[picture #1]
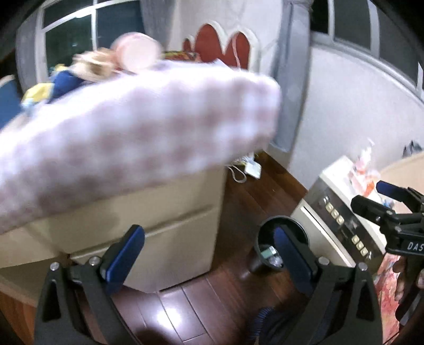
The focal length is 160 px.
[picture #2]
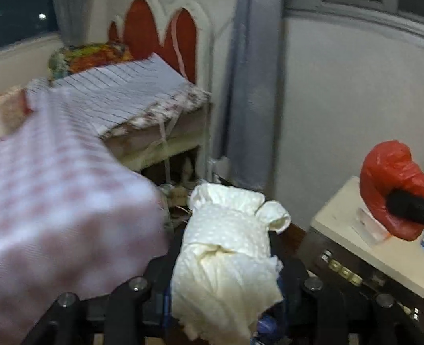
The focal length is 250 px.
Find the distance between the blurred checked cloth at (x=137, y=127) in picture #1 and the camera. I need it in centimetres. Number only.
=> 10.7
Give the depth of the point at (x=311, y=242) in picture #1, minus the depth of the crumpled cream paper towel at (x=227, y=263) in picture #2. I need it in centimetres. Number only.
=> 46.4
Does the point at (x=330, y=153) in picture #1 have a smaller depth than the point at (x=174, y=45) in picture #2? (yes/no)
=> yes
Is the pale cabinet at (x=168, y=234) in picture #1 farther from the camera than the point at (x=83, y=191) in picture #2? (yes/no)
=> yes
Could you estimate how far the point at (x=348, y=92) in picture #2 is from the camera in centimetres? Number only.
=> 66.8
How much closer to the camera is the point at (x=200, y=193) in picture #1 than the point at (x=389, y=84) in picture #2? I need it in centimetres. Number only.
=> 33.4
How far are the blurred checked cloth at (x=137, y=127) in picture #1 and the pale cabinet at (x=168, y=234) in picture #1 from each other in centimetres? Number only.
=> 18.6
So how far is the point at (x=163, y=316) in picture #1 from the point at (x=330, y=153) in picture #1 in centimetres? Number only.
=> 115.9
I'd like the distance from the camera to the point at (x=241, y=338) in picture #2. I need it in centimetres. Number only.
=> 7.5
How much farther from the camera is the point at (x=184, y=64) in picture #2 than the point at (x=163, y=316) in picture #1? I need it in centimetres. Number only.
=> 62.8
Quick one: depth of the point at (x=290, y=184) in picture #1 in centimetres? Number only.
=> 103.8
